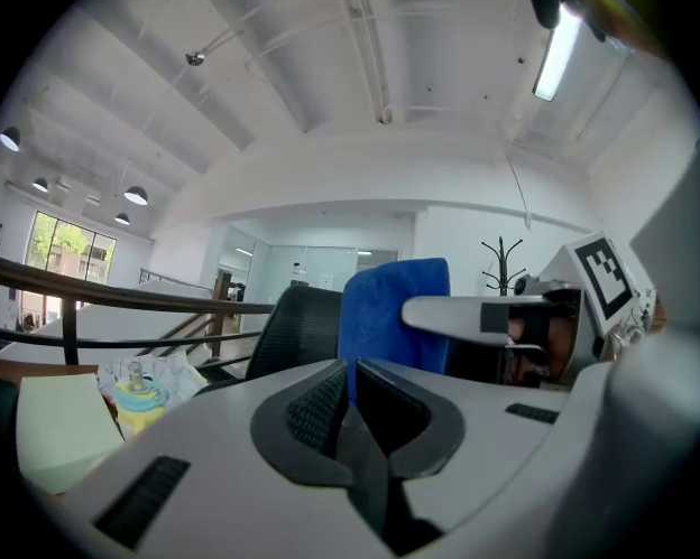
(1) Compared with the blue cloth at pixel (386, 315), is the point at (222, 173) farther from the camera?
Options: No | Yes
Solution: Yes
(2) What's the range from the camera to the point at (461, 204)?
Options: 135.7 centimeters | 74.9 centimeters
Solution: 135.7 centimeters
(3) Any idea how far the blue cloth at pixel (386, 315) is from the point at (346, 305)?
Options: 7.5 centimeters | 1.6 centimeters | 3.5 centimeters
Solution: 3.5 centimeters
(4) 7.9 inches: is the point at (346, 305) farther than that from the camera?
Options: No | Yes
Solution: No
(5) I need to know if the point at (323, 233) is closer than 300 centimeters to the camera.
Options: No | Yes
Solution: No
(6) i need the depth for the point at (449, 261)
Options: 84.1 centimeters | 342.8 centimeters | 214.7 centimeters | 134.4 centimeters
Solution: 134.4 centimeters
